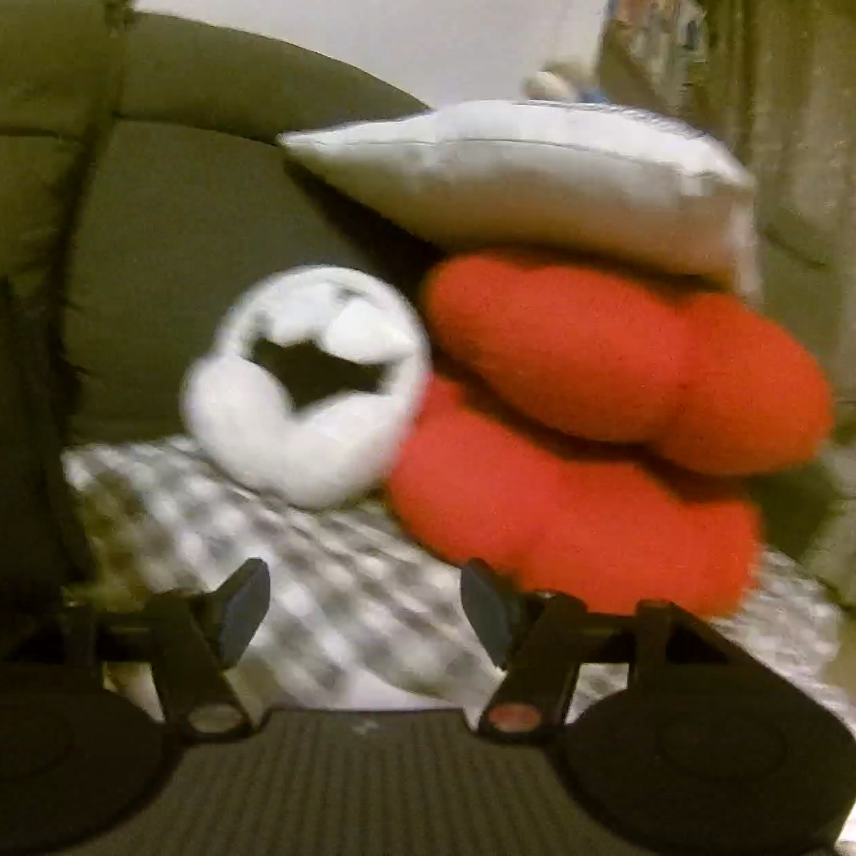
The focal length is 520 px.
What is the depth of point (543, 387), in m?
0.29
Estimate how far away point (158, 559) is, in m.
0.27
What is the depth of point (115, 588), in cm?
24.1
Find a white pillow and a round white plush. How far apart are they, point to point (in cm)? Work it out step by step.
White pillow: at (626, 183), depth ≈ 23.2 cm
Round white plush: at (326, 455), depth ≈ 31.7 cm
Offset across the image ≈ 22.8 cm
Depth offset = 31.7 − 23.2 = 8.5 cm
Straight-line distance = √(offset across the image² + depth offset²) = √(22.8² + 8.5²) = 24.3 cm
